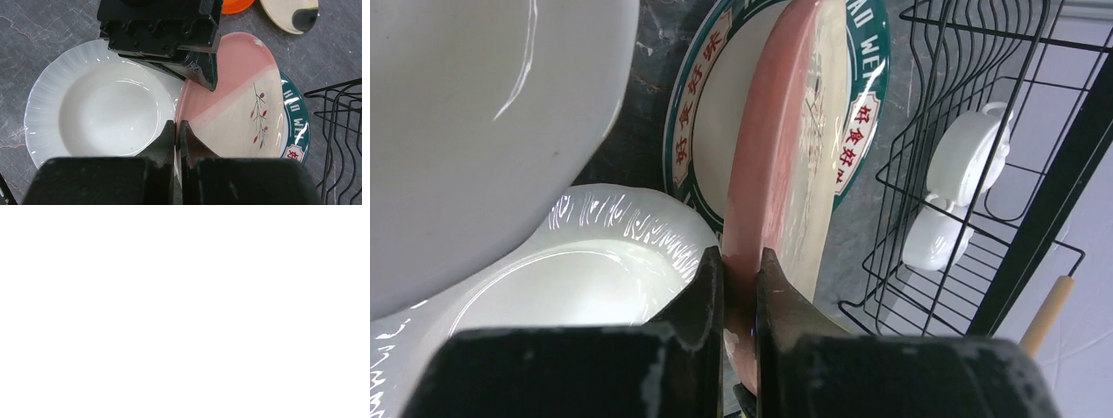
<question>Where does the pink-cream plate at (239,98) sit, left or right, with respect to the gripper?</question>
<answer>Right.</answer>
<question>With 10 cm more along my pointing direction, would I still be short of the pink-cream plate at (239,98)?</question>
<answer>Nope.</answer>
